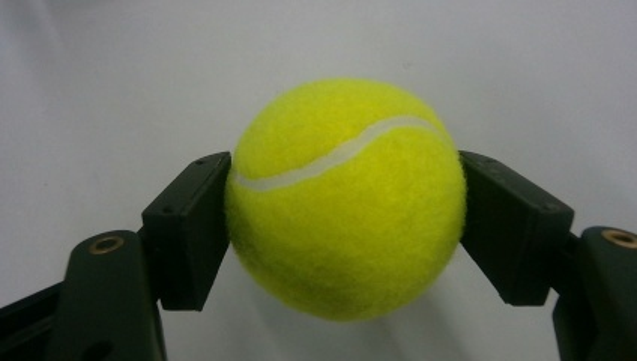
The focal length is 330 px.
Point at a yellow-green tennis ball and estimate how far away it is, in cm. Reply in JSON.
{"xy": [346, 188], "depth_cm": 7.0}
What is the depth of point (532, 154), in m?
0.145
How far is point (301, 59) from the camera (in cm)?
16.8
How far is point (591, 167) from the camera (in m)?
0.141
